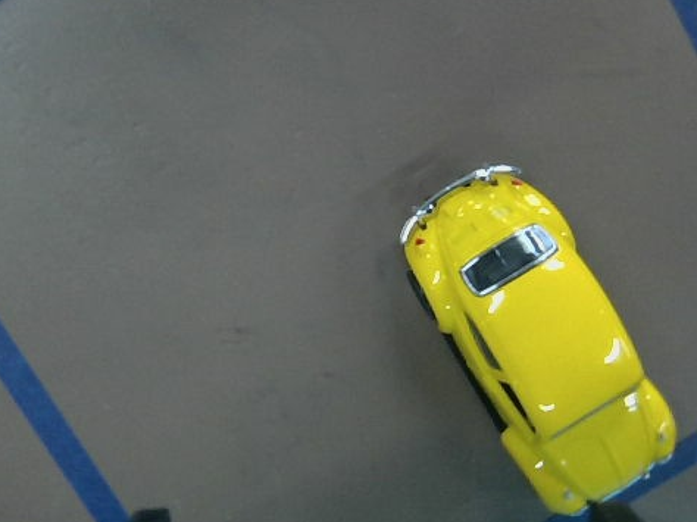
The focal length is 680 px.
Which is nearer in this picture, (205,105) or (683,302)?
(205,105)

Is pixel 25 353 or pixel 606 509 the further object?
pixel 25 353

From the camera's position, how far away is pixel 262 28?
0.206 m

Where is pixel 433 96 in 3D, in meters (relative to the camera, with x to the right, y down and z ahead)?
(0.026, -0.051, 0.213)

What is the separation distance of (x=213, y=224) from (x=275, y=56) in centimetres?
5.5

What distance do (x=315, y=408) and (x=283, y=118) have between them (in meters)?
0.093

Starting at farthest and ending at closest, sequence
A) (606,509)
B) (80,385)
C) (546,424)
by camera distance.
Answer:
(80,385), (546,424), (606,509)

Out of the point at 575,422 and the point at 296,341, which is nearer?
the point at 575,422

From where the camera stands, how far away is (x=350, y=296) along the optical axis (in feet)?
0.712

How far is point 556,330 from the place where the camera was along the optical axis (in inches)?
7.47

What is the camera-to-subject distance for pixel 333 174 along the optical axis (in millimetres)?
212

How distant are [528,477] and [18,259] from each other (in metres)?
0.171

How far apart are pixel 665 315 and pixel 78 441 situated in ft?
0.641

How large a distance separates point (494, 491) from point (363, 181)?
4.43 inches

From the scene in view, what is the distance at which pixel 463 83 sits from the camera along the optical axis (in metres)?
0.213

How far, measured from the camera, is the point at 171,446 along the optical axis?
0.217m

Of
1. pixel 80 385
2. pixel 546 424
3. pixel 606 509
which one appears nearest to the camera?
pixel 606 509

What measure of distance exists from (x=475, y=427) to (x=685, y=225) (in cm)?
9.5

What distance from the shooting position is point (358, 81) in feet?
0.689

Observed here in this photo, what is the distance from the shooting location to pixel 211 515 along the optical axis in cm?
22.0

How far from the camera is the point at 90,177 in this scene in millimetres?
206

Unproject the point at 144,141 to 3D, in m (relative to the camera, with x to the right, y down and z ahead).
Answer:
(-0.062, -0.036, 0.206)

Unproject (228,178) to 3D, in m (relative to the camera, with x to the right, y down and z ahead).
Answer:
(-0.037, -0.025, 0.209)
